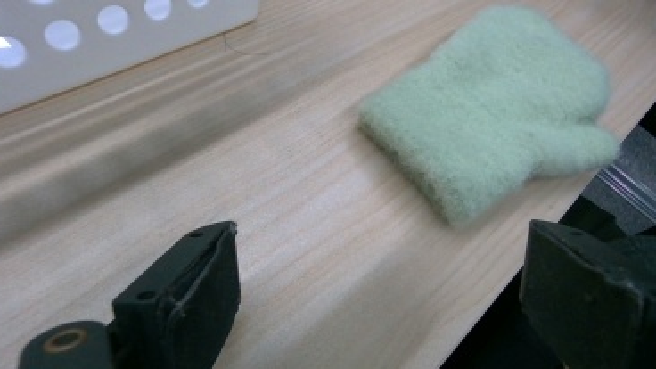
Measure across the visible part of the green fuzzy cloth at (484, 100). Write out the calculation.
True span ≈ 7.2 cm
Opposite edges: (443, 45), (540, 175)
Span in pixels = √((540 − 443)² + (175 − 45)²) = 162 px
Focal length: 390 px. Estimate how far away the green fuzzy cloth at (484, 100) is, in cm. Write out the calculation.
Distance from the camera = focal length × true span / span in pixels = 390 × 7.2 / 162 = 17.3 cm
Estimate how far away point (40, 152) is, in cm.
11.8
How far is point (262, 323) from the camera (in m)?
0.111
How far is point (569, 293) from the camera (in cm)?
8.2
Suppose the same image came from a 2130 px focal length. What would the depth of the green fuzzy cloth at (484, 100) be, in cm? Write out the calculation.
Distance from the camera = focal length × true span / span in pixels = 2130 × 7.2 / 162 = 94.7 cm
